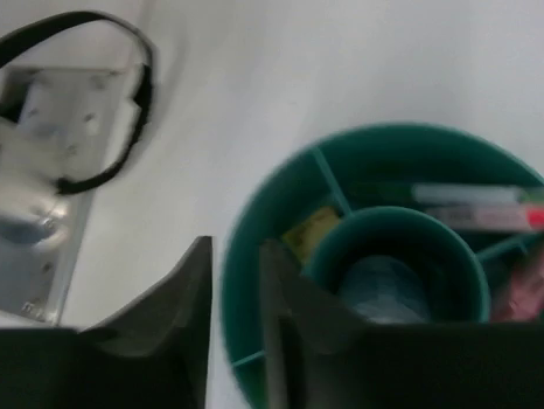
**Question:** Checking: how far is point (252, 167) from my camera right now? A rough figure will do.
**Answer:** Depth: 32 centimetres.

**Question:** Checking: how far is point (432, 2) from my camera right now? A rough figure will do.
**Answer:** Depth: 31 centimetres.

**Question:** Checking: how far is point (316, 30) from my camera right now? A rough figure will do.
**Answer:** Depth: 33 centimetres.

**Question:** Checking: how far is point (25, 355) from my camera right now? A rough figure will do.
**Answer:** Depth: 3 centimetres.

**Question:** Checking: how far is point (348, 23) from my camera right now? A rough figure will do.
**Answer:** Depth: 32 centimetres.

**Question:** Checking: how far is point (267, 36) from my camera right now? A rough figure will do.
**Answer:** Depth: 34 centimetres.

